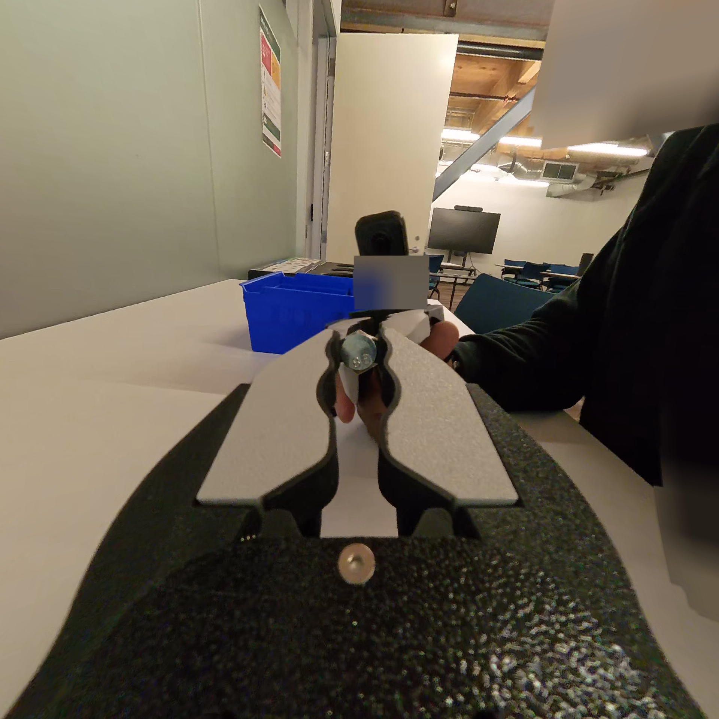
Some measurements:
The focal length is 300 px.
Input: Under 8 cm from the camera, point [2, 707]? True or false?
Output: False
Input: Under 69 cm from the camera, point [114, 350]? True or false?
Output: True
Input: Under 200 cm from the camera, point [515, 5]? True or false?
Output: False
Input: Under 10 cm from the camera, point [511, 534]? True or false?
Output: True
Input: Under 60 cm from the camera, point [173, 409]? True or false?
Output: True
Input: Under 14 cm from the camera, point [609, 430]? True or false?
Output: False
